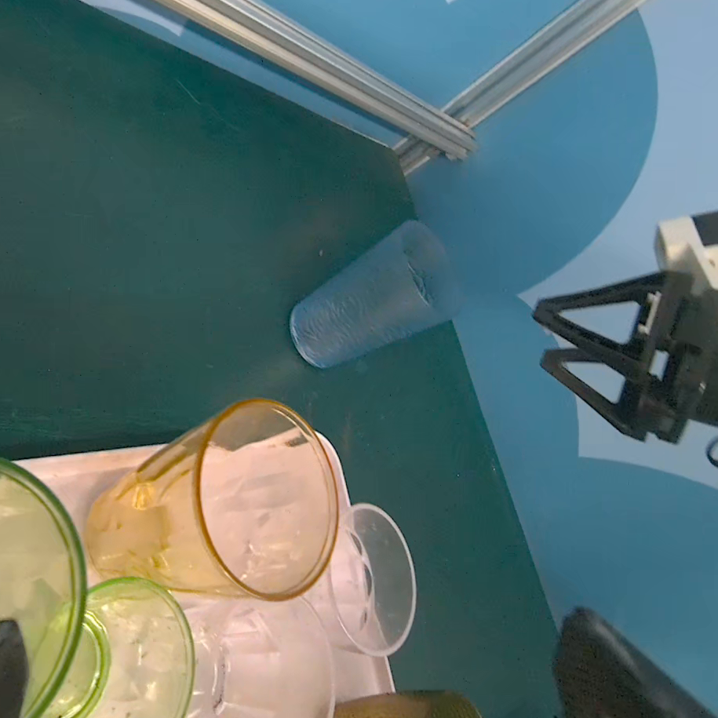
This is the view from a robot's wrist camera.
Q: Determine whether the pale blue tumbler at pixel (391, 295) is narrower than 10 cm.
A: yes
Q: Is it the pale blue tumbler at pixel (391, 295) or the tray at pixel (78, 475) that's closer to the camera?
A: the tray
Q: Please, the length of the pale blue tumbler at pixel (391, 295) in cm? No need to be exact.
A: roughly 15 cm
